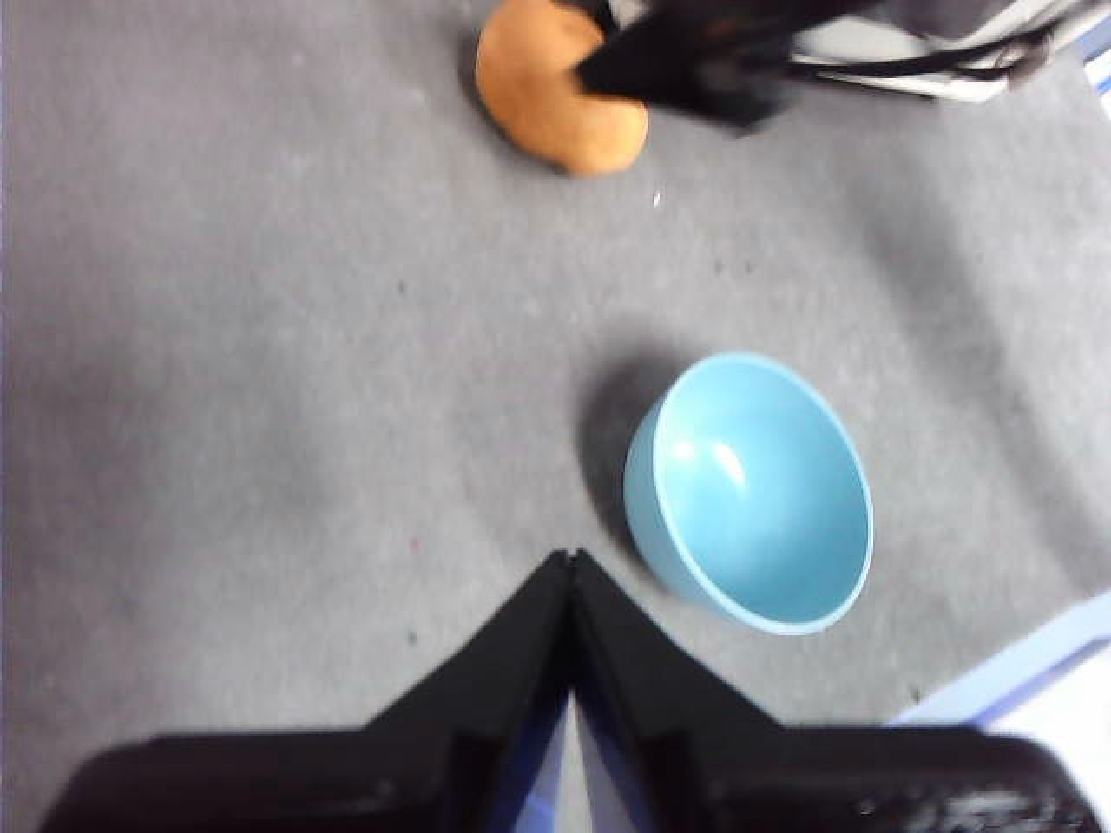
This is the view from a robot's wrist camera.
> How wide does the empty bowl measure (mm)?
116 millimetres
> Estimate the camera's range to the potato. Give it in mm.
371 millimetres
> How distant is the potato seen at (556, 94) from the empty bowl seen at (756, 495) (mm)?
213 millimetres
